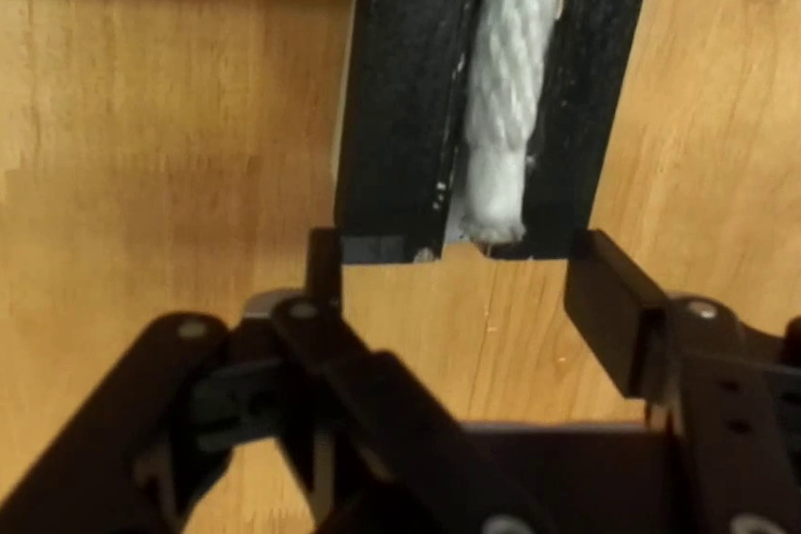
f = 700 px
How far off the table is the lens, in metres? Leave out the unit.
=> 0.211
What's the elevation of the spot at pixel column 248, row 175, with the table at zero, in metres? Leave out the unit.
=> 0.000
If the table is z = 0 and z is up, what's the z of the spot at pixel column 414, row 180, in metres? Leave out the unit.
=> 0.055
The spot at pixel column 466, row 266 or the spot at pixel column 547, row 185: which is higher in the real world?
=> spot at pixel column 547, row 185
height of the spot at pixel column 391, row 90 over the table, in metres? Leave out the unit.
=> 0.055
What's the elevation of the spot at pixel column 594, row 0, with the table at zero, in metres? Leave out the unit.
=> 0.057
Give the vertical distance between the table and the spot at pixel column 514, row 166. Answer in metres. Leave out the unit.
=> 0.066
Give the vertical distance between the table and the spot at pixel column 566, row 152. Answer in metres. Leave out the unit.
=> 0.059
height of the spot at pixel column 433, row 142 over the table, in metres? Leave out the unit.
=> 0.056
